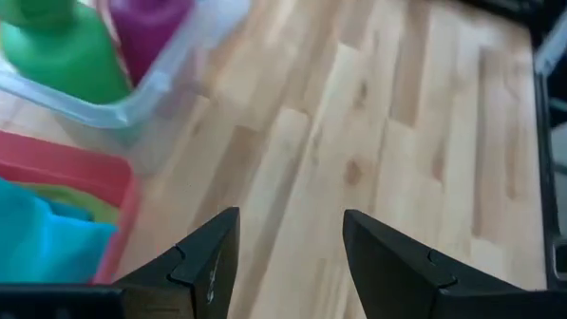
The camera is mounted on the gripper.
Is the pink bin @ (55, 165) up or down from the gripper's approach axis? down
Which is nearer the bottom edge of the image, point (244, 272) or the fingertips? point (244, 272)
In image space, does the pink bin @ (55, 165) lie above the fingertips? yes
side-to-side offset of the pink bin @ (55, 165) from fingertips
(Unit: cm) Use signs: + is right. -21.0
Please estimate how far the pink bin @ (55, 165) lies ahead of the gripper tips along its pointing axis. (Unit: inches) 7.0
